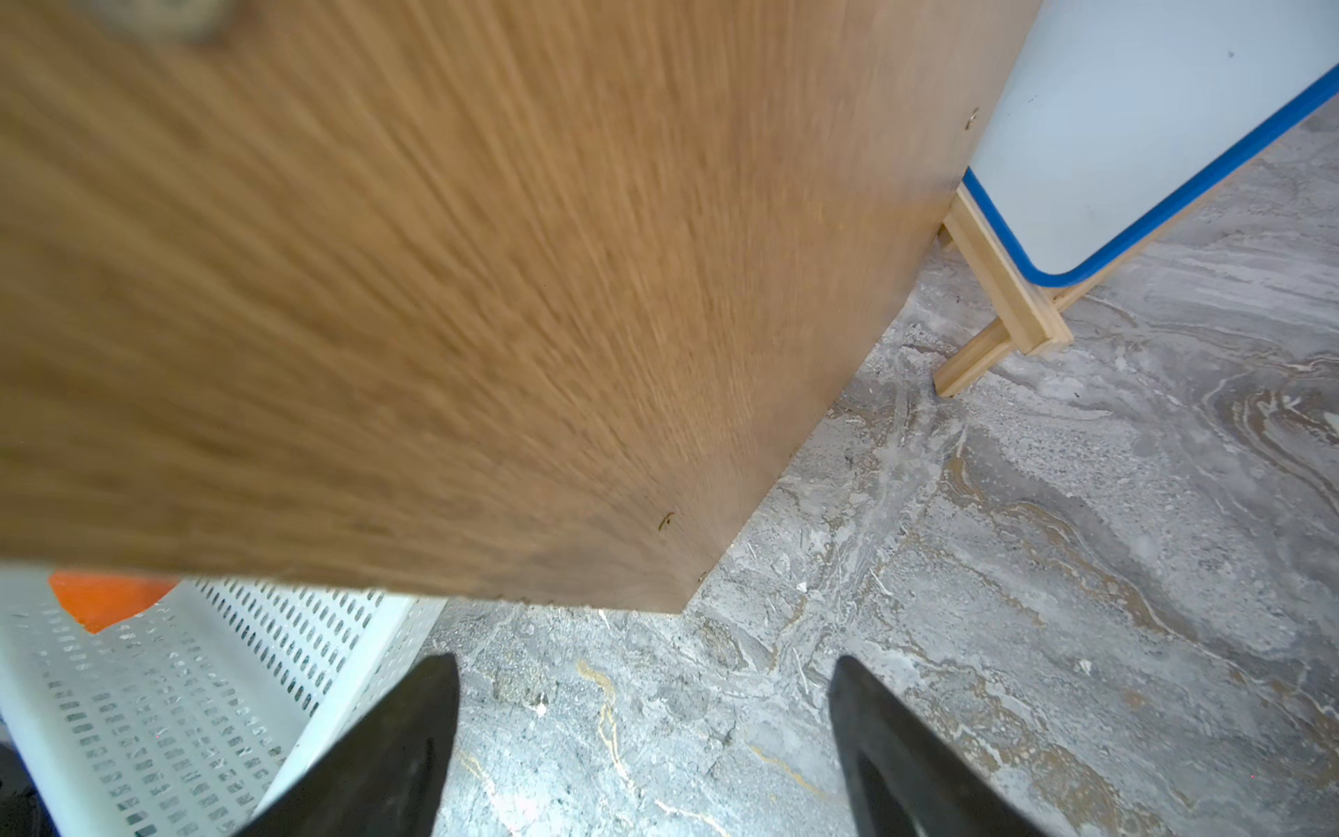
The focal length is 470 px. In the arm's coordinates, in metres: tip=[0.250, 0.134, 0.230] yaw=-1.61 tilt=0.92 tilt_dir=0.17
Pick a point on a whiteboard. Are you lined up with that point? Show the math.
Whiteboard: pixel (1151, 91)
Where the gripper would land, going straight down: (738, 656)
Offset right in the picture ≈ 0.193 m
Offset up in the picture ≈ 0.200 m
Picture right, in the arm's axes = (cos(yaw), sin(yaw)) = (cos(-1.61), sin(-1.61)) = (-0.039, -0.999)
Picture up, in the arm's axes = (-sin(yaw), cos(yaw)) = (0.999, -0.039)
Move = offset right × picture right + offset up × picture up = 0.193 × (-0.039, -0.999) + 0.200 × (0.999, -0.039) = (0.192, -0.201) m
Goal = tip + move = (0.250, 0.134) + (0.192, -0.201) = (0.442, -0.067) m
Length of the move = √(0.192² + (-0.201)²) = 0.278 m
Lined up (within 0.02 m)? 0.278 ≥ 0.02, so no
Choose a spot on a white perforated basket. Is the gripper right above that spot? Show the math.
White perforated basket: pixel (169, 719)
Where the gripper would land, going straight down: (738, 656)
Offset right in the picture ≈ -0.388 m
Offset up in the picture ≈ -0.044 m
Picture right, in the arm's axes = (cos(yaw), sin(yaw)) = (cos(-1.61), sin(-1.61)) = (-0.039, -0.999)
Picture up, in the arm's axes = (-sin(yaw), cos(yaw)) = (0.999, -0.039)
Move = offset right × picture right + offset up × picture up = -0.388 × (-0.039, -0.999) + (-0.044) × (0.999, -0.039) = (-0.029, 0.389) m
Goal = tip + move = (0.250, 0.134) + (-0.029, 0.389) = (0.221, 0.523) m
Length of the move = √((-0.029)² + 0.389²) = 0.390 m
Lined up (within 0.02 m)? 0.390 ≥ 0.02, so no
